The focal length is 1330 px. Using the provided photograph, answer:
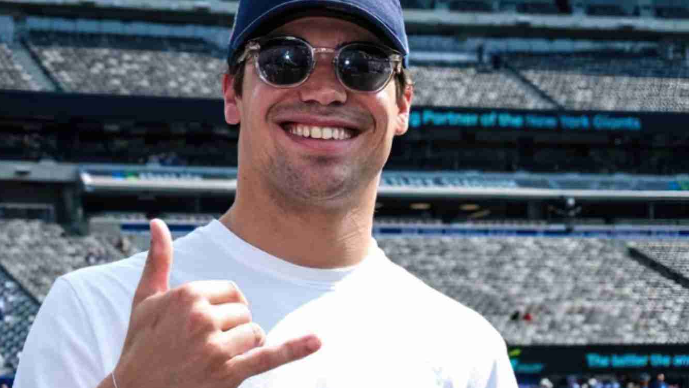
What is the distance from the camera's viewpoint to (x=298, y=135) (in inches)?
126

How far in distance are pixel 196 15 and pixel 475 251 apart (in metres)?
16.7

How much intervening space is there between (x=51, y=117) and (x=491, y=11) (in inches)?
796

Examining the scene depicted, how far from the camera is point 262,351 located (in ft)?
8.14

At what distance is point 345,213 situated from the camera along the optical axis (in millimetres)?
3237

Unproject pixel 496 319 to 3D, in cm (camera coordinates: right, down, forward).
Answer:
(425, 352, 3726)

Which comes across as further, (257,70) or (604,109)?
(604,109)

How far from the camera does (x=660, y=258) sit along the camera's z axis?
44.1 meters

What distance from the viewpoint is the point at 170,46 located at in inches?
2052

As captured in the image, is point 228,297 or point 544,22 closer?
point 228,297

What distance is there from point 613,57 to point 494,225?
1427 centimetres

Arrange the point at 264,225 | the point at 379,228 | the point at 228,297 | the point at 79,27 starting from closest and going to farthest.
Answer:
the point at 228,297 < the point at 264,225 < the point at 379,228 < the point at 79,27

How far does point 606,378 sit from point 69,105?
67.5ft

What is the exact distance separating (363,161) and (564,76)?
52.2 m

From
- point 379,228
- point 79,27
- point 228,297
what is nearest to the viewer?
point 228,297

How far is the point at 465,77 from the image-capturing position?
5331 cm

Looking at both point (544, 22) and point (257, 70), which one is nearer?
point (257, 70)

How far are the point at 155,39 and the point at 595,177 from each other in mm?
18012

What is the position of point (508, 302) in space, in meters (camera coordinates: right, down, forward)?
(4.79, 3.16, 38.92)

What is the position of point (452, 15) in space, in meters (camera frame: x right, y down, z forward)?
(4.51, -7.44, 55.48)

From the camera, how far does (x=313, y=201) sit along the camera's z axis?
318cm

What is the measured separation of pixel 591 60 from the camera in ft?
185

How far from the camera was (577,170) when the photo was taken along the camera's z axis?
50.6m
